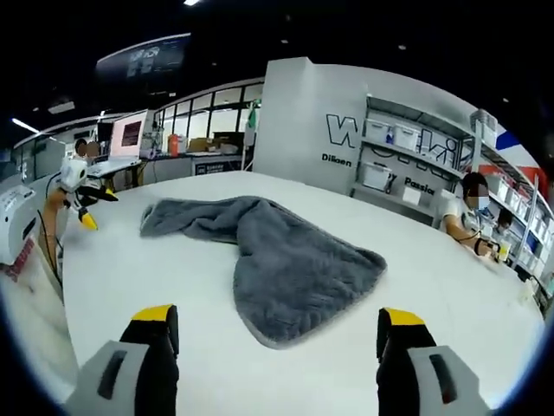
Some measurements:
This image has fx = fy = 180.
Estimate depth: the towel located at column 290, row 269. It's about 0.31 meters away.
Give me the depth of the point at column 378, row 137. Around 1.69 meters.
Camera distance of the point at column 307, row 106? Somewhere near 2.31 meters.
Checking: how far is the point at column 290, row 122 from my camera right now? It's 2.49 meters away.
